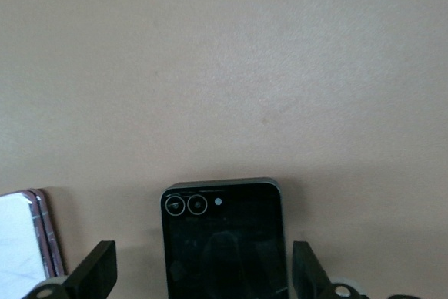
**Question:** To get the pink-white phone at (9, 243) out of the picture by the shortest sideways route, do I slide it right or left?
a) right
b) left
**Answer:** b

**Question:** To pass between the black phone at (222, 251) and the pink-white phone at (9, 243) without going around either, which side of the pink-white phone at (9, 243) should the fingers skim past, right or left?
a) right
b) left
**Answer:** a

